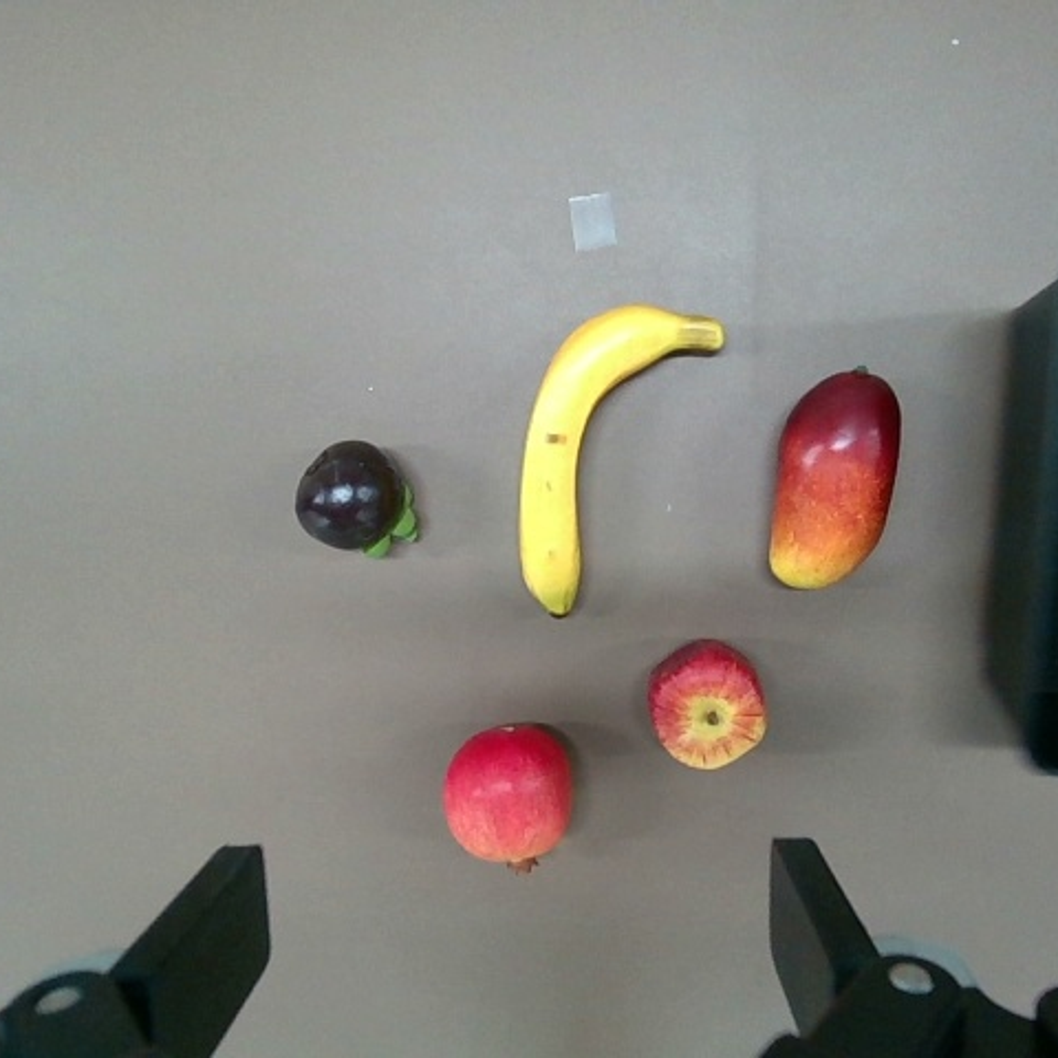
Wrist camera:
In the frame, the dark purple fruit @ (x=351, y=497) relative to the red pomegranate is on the left.
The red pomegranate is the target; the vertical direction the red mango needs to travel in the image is down.
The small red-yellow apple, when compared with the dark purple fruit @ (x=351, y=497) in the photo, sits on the right.
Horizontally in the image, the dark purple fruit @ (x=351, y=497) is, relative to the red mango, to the left.
